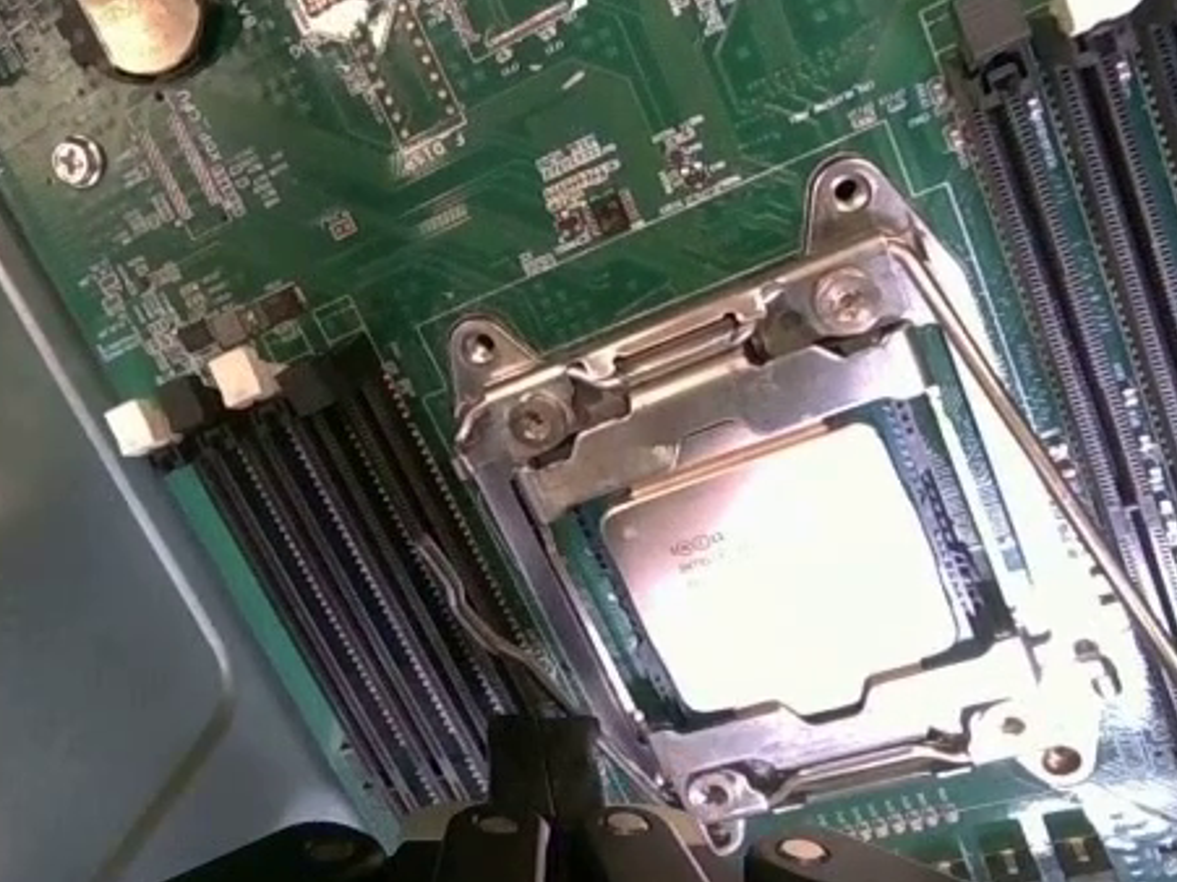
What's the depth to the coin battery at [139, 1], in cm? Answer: 14.5 centimetres or so.
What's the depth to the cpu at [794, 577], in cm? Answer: 14.9 centimetres or so.
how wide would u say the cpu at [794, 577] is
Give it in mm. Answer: It's about 42 millimetres across.
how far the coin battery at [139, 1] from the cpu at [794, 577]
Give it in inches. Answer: I get 4.9 inches.
